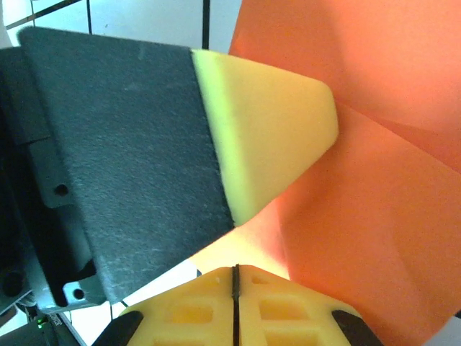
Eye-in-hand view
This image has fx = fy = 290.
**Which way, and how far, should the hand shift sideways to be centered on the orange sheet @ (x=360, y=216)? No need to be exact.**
3 cm right

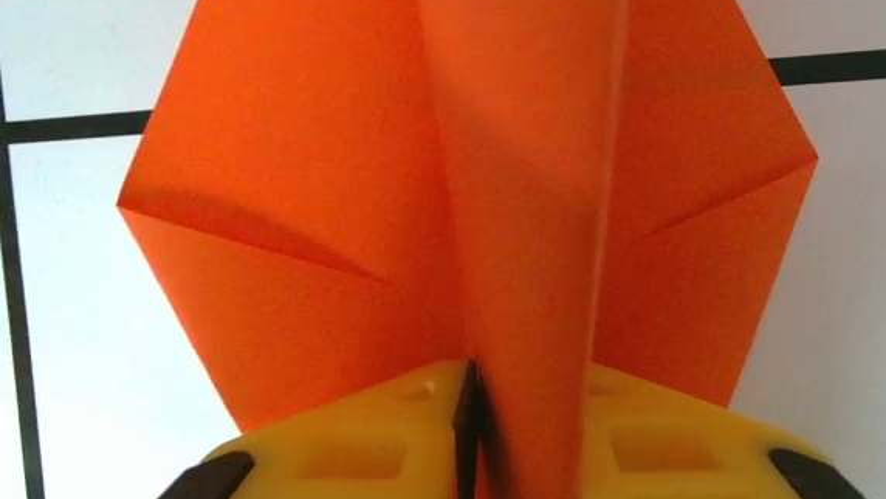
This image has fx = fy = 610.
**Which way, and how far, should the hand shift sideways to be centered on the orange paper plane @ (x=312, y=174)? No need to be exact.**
3 cm left

